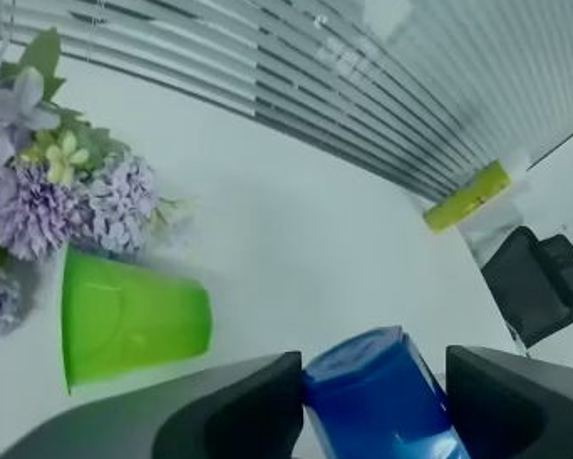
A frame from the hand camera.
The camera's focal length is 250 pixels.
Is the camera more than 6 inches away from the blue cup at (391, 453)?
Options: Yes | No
No
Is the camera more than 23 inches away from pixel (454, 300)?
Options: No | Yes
No
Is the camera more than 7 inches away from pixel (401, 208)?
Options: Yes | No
Yes
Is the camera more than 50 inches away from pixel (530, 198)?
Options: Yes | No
No
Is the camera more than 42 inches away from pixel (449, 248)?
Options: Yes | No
No
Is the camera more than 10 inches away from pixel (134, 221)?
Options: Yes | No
No
